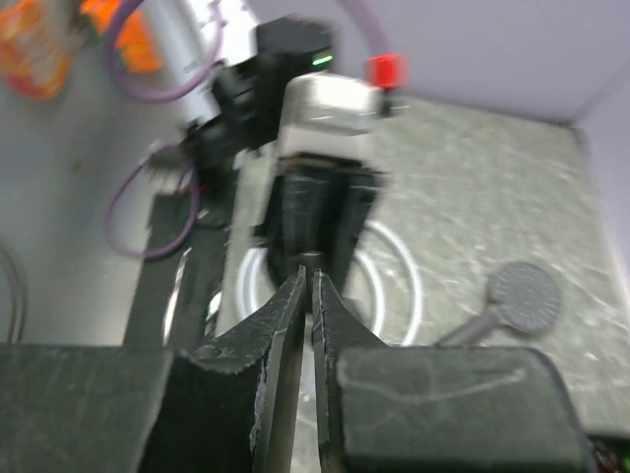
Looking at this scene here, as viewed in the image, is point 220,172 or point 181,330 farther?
point 220,172

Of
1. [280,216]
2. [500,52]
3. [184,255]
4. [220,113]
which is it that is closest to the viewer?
[280,216]

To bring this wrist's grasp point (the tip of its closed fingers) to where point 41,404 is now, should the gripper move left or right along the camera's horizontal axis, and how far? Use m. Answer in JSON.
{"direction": "left", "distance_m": 0.017}

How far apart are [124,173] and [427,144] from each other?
556 mm

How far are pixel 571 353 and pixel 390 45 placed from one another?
2.092 ft

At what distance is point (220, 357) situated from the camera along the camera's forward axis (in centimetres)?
7.2

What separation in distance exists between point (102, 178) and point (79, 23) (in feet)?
0.981

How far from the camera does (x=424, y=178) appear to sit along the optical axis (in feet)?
2.402

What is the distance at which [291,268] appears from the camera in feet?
0.863

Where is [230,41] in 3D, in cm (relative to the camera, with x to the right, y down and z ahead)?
(-8.2, -17.3, 34.5)

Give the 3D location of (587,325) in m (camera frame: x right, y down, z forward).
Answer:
(0.461, 0.158, 0.666)

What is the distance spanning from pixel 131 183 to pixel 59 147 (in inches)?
5.23

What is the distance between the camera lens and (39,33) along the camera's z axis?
1.877ft

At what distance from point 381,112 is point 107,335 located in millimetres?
480

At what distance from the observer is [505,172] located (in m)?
0.780

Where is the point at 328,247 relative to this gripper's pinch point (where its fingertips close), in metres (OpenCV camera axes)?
(0.009, -0.009, 0.119)

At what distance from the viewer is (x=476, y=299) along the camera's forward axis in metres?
0.646

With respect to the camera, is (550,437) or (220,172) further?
(220,172)

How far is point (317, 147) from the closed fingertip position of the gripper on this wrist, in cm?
12.7

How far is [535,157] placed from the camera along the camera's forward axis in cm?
81.6

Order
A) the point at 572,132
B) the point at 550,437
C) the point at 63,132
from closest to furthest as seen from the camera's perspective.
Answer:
the point at 550,437 < the point at 63,132 < the point at 572,132

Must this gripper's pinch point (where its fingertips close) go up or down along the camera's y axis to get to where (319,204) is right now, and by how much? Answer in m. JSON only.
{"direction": "up", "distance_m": 0.038}

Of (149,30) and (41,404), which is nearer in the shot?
(41,404)

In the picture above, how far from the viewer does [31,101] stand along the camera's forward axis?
63.9 centimetres

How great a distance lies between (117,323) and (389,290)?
400 mm

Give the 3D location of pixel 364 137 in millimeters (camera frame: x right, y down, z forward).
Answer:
(27, -63, 250)

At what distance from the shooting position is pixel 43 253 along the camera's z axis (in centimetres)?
54.1
